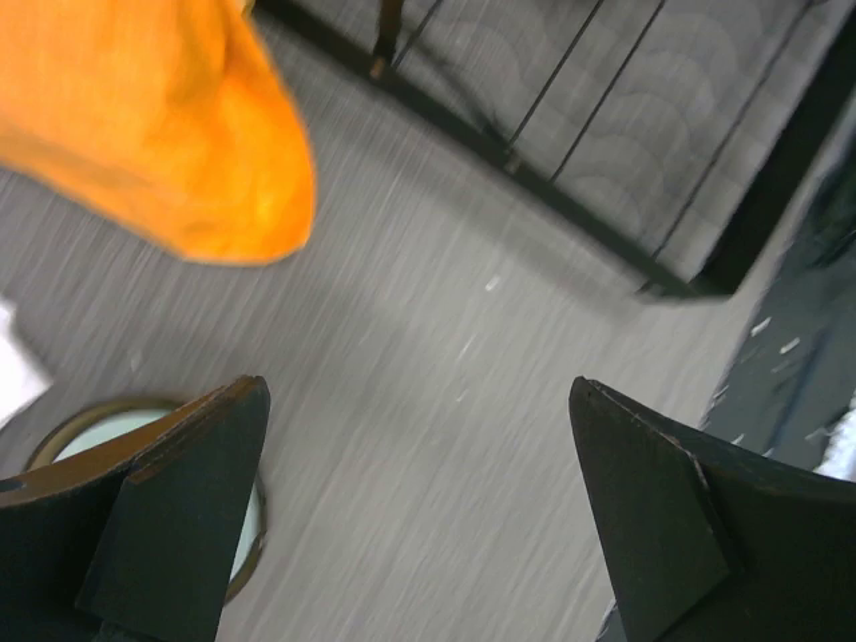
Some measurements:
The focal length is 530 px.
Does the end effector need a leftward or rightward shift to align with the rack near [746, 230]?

Right

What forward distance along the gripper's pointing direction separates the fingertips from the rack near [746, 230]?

182 millimetres

